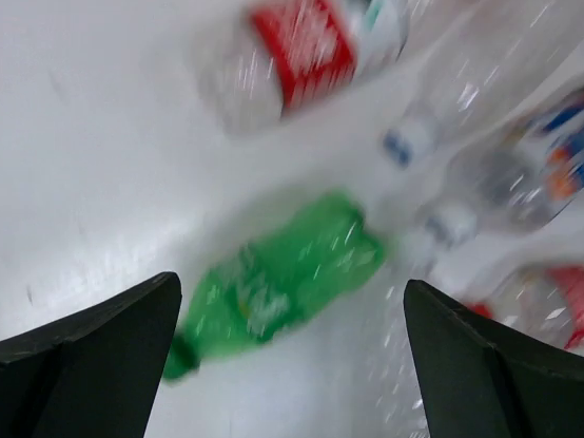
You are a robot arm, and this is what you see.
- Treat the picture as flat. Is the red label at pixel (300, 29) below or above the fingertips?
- Above.
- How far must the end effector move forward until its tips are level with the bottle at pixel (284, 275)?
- Roughly 56 millimeters.
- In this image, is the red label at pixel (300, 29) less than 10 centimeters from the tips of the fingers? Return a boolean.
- false
